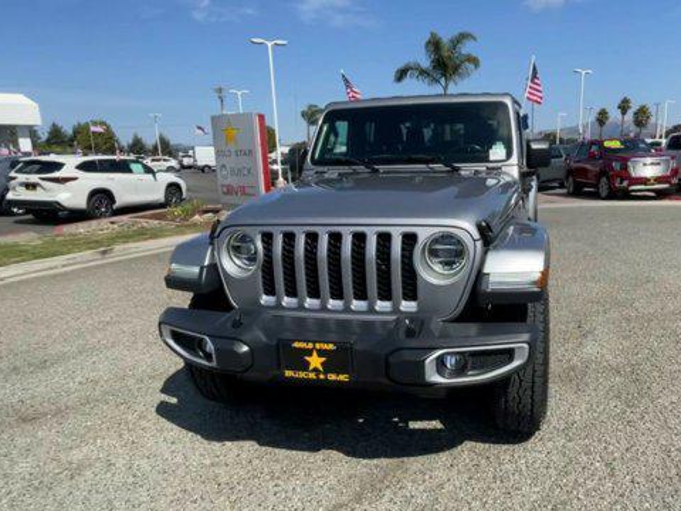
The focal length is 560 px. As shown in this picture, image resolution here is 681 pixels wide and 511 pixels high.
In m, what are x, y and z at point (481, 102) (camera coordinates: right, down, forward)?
(1.08, -1.17, 4.26)

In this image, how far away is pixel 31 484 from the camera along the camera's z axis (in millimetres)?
2830

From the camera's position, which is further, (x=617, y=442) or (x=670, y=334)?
(x=670, y=334)

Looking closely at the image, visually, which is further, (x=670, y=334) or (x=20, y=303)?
(x=20, y=303)

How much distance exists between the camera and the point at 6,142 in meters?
70.4

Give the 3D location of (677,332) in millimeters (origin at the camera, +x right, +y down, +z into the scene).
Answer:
(2695, 618, 4408)

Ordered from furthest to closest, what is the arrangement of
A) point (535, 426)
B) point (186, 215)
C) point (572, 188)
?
point (572, 188)
point (186, 215)
point (535, 426)

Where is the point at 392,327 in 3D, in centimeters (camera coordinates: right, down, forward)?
(23, 32, 248)

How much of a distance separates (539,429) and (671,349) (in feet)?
5.68

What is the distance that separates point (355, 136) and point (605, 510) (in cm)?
301

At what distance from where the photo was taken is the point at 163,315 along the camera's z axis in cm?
291

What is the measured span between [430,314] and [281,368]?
0.72 meters

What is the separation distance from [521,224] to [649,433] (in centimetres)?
129

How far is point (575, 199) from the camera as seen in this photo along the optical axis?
16.2m

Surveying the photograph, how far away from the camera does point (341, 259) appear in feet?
8.51

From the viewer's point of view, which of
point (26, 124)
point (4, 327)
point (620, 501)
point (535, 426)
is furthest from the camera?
point (26, 124)

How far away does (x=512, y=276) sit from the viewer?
2470 millimetres

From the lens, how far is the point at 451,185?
3305 mm

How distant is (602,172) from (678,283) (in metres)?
10.8

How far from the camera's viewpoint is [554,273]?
6.59 m

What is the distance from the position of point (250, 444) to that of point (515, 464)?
1400 millimetres

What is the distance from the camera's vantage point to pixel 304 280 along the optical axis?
2.66 metres

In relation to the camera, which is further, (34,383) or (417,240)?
(34,383)
